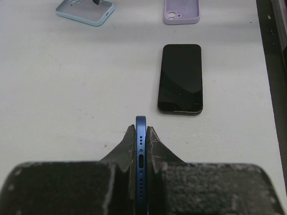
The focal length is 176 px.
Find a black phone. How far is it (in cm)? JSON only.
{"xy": [180, 78], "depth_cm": 30.1}
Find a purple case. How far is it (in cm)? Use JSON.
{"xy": [181, 11], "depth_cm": 38.0}
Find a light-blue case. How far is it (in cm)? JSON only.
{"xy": [84, 9], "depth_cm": 44.0}
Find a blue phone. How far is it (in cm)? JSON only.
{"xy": [140, 156], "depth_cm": 11.4}
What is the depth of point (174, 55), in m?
0.33
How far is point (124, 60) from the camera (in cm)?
34.8
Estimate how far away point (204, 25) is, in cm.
35.9
